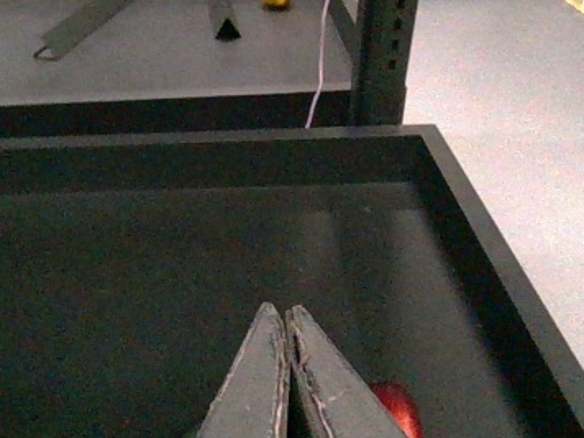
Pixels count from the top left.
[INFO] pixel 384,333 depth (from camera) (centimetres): 64.7
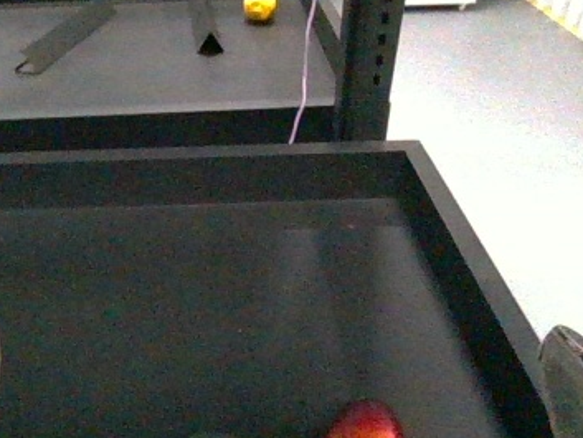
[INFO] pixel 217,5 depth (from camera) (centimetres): 145.3
